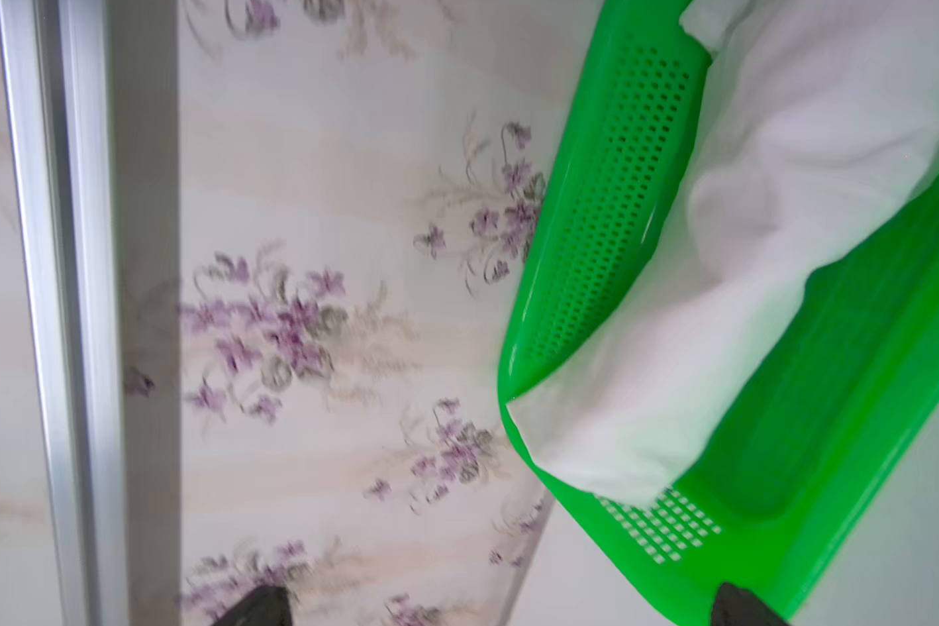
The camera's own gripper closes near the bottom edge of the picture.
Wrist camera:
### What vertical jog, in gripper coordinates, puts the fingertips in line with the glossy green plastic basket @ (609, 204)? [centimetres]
3.2 centimetres up

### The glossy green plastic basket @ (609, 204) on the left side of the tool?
no

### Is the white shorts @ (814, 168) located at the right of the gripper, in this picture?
yes

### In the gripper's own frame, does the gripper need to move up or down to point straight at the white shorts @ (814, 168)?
up

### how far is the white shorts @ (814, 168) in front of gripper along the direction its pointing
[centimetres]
roughly 16.4 centimetres

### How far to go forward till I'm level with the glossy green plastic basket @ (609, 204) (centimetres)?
roughly 30.0 centimetres

